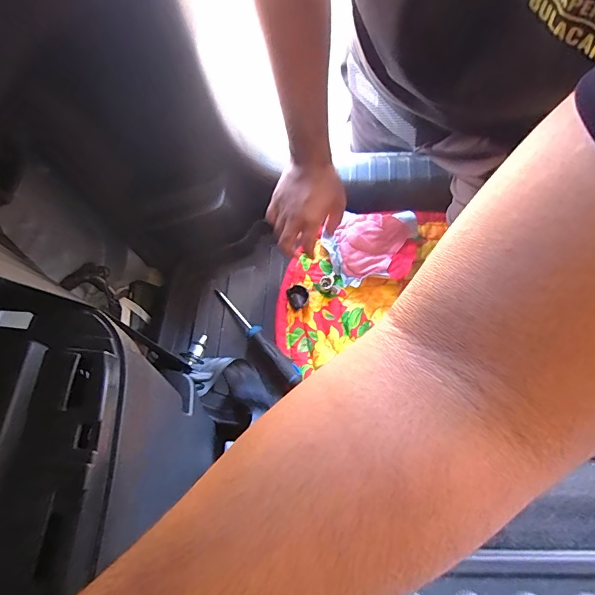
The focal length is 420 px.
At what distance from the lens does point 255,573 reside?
0.14 metres

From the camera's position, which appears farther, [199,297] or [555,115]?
[199,297]

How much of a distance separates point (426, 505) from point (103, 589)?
12.8cm

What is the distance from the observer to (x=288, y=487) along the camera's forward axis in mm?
146

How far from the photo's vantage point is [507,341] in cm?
13.3

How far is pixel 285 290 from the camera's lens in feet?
2.23

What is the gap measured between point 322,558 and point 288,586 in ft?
0.05

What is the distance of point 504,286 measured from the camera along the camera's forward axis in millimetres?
134

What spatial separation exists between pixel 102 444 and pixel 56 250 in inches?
16.30

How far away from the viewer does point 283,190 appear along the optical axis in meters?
0.59

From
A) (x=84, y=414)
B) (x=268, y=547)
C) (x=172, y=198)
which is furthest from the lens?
(x=172, y=198)

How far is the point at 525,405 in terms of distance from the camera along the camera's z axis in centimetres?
13.4

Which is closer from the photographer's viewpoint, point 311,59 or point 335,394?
point 335,394

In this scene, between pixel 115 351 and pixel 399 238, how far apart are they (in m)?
0.51

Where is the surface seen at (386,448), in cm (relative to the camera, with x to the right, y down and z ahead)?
(3.0, 5.1, 14.2)

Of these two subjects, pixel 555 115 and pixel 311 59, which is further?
pixel 311 59

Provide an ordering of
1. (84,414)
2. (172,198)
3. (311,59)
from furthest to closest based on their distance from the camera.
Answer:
(172,198) > (311,59) > (84,414)

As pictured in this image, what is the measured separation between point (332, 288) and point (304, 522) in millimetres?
542

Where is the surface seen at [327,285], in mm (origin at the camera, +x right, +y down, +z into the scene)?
(47, -20, 662)

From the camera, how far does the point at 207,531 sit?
0.15m

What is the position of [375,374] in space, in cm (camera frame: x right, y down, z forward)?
(3.0, 3.0, 16.2)

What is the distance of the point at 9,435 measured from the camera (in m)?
0.25

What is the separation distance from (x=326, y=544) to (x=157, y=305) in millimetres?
602
